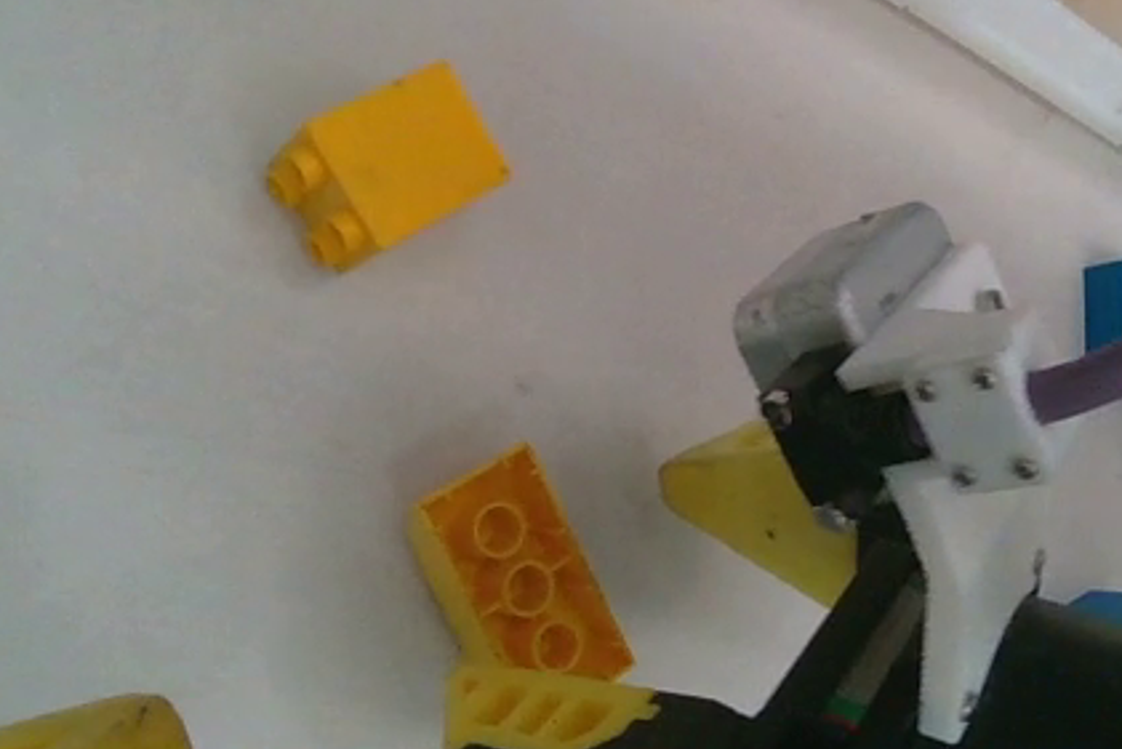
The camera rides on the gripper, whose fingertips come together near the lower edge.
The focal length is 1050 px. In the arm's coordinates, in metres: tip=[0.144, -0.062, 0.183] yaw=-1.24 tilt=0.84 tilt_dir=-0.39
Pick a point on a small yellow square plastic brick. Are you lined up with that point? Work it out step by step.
Small yellow square plastic brick: pixel (379, 169)
Where the gripper would land if lowered vertically: (253, 612)
Gap right in the image ≈ 0.015 m
Gap up in the image ≈ 0.095 m
Image right, in the arm's axes = (cos(yaw), sin(yaw)) = (cos(-1.24), sin(-1.24)) = (0.325, -0.946)
Image up, in the arm's axes = (-sin(yaw), cos(yaw)) = (0.946, 0.325)
Move = gap right × image right + gap up × image up = 0.015 × (0.325, -0.946) + 0.095 × (0.946, 0.325) = (0.095, 0.017) m
New position = tip + move = (0.144, -0.062) + (0.095, 0.017) = (0.239, -0.045) m
Length of the move = √(0.095² + 0.017²) = 0.097 m
Lined up (within 0.02 m)? 0.097 ≥ 0.02, so no
